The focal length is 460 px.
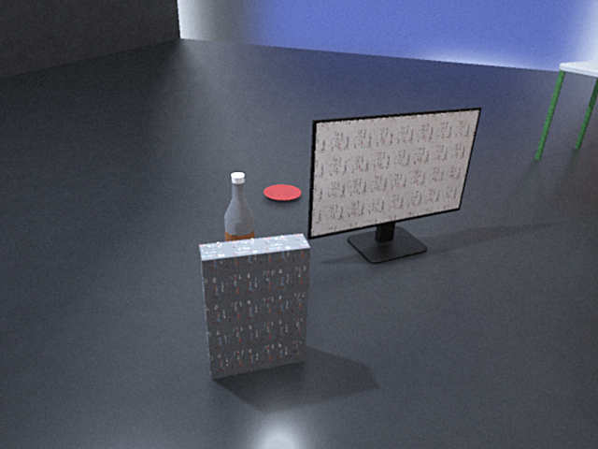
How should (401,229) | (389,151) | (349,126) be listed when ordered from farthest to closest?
(401,229), (389,151), (349,126)

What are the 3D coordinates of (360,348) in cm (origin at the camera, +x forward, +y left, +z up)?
(105.4, -14.1, -28.5)

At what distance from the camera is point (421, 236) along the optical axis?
1529 mm

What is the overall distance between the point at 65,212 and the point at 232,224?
74.1cm

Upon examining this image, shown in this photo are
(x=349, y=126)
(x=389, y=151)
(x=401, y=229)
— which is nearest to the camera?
(x=349, y=126)

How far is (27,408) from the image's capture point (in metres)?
0.90

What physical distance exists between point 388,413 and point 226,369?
1.114ft

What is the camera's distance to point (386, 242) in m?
1.46

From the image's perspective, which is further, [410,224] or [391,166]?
[410,224]

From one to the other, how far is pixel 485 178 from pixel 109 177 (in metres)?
1.59

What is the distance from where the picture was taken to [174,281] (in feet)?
4.17

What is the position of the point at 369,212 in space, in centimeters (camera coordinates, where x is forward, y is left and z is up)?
(137.3, -21.2, 3.5)

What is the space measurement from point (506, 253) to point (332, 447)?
3.001 ft

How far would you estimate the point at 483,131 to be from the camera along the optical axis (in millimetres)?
2676

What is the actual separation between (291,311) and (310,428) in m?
0.22

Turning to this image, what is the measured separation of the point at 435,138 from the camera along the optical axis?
1.35 meters

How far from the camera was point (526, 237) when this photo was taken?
1.54 meters

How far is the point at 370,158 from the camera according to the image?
1.28m

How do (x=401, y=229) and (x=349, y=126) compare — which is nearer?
(x=349, y=126)

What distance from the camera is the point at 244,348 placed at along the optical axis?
37.52 inches

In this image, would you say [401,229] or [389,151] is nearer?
[389,151]

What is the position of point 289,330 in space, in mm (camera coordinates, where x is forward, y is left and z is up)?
(963, 20, -221)

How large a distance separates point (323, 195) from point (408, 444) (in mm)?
669
